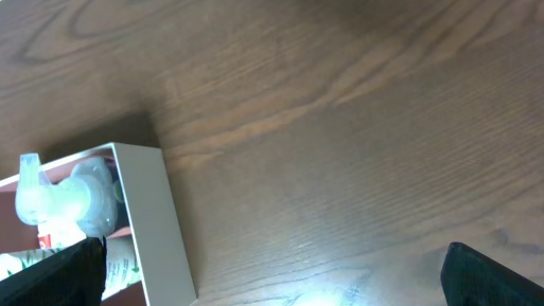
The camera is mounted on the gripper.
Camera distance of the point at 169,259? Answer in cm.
Close to 37.4 centimeters.
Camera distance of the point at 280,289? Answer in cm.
Close to 38.8 centimeters.
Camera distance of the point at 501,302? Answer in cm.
Close to 7.3 centimeters.
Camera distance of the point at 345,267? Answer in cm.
Close to 37.3 centimeters.
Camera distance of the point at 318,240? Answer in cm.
Close to 38.1 centimeters.
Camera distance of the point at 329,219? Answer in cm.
Close to 38.0 centimeters.
